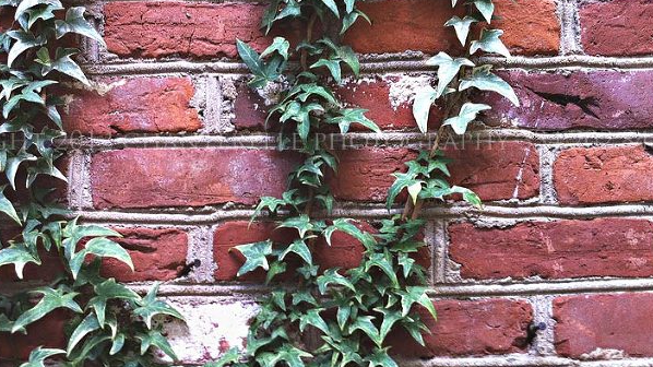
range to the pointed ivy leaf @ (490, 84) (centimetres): 77.3
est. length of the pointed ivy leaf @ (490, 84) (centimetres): 5.9
